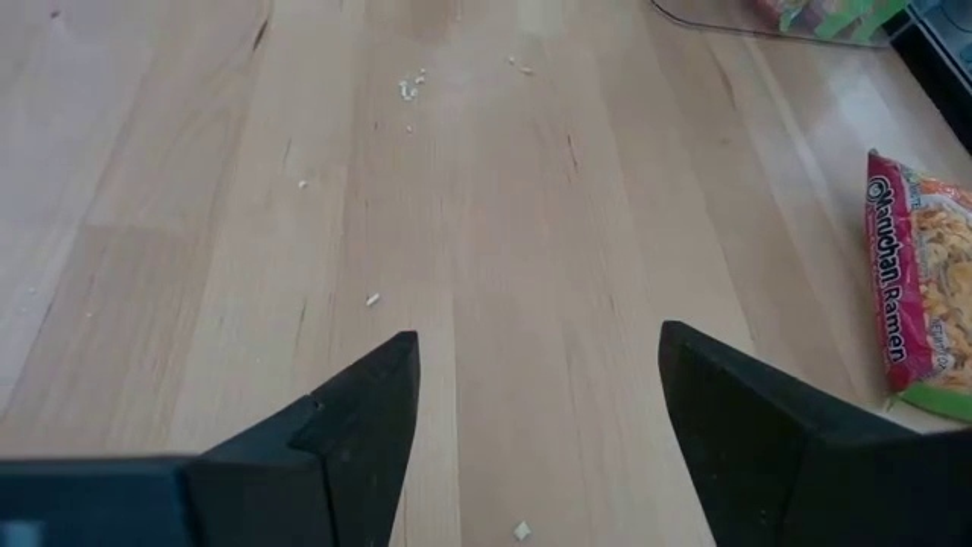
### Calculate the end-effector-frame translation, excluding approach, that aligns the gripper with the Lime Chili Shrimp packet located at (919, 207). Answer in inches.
8.1 inches right, 0.1 inches up

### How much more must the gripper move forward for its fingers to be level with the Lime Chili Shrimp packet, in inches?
5.7 inches

